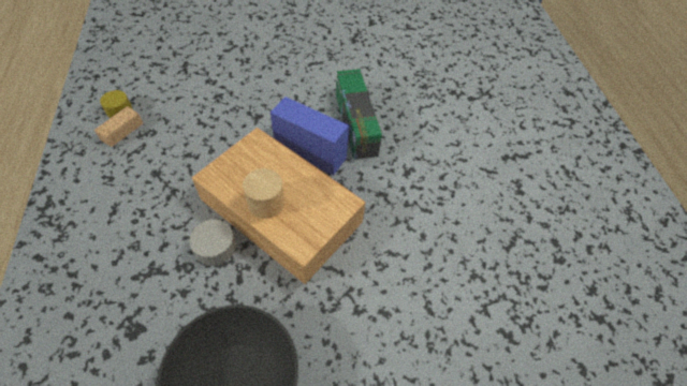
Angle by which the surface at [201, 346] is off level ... 47 degrees
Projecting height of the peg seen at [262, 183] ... 1.4 in
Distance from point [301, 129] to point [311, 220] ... 4.6 in
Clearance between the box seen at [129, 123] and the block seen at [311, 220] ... 5.9 in
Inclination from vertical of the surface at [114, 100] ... 89 degrees
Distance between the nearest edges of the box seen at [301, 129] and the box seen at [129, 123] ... 7.2 in
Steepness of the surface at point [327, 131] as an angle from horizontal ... 1 degree
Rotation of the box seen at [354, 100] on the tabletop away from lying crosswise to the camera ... 78 degrees
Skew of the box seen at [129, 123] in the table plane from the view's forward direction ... 31 degrees
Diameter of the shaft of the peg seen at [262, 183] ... 1.6 in
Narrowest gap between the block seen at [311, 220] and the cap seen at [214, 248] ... 0.3 in
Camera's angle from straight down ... 34 degrees
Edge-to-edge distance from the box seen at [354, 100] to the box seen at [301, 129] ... 0.4 in
